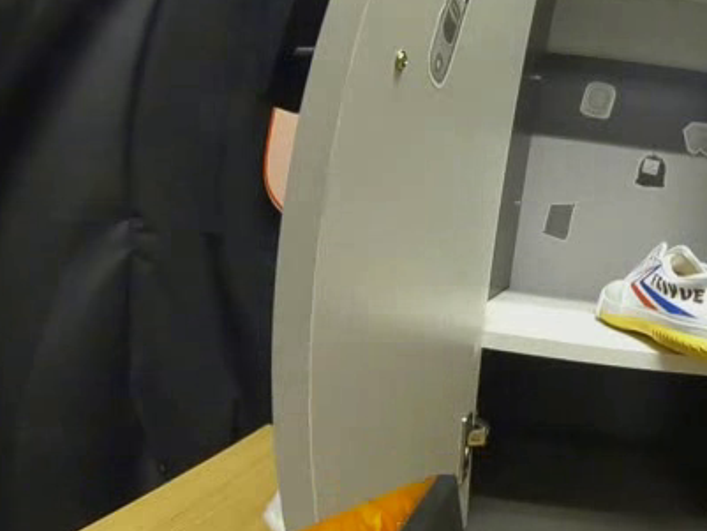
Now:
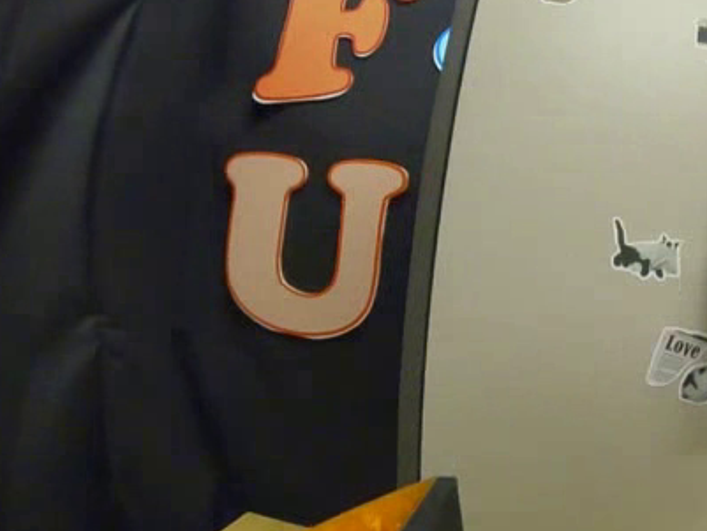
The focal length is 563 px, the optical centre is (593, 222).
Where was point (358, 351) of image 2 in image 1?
hidden
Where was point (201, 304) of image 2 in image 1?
[237, 211]
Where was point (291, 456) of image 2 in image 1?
hidden
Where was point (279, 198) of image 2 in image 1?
hidden
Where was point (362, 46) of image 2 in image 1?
out of view
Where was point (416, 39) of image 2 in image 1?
out of view
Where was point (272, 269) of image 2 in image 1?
hidden
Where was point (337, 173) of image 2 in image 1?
hidden
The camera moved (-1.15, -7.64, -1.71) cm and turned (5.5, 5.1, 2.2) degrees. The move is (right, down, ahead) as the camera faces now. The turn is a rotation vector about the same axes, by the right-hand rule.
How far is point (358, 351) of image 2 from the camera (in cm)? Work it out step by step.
Match in image 1: hidden, so can't triangulate
Estimated depth ≈ 81.3 cm
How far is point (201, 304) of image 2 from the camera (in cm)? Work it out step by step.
Match in image 1: (237, 211)
Lens distortion: too large to triangulate
Estimated depth ≈ 78.2 cm
